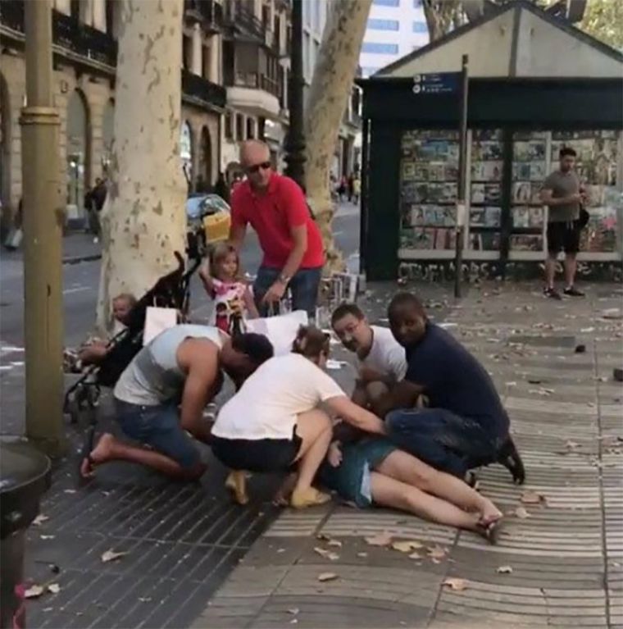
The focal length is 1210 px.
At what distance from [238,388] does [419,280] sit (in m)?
11.1

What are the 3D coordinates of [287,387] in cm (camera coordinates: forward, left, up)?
(595, 12, -36)

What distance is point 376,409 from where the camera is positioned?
6238mm

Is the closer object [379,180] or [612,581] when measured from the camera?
[612,581]

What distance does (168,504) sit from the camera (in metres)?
6.24

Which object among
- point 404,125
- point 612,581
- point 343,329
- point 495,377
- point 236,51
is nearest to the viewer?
point 612,581

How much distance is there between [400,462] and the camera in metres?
5.87

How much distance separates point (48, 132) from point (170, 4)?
3148mm

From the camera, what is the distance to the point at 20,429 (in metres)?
7.87

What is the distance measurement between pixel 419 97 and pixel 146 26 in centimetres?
806

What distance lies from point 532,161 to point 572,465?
11.0m

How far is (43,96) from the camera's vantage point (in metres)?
6.76

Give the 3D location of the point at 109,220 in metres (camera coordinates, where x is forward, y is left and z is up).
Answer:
(10.13, 1.70, 0.79)

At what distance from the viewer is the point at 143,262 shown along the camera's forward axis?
32.7 ft

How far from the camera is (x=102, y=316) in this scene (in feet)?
33.7

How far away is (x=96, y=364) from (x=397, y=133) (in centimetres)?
1033

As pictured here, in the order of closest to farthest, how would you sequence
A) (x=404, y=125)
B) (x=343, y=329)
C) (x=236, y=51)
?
(x=343, y=329) < (x=404, y=125) < (x=236, y=51)

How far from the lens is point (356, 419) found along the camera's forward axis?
584 cm

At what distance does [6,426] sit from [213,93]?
151ft

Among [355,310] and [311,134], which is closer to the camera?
[355,310]

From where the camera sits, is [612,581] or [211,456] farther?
[211,456]

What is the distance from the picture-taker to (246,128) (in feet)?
198

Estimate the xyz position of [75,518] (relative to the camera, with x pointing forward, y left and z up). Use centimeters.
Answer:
(595, 116, -101)
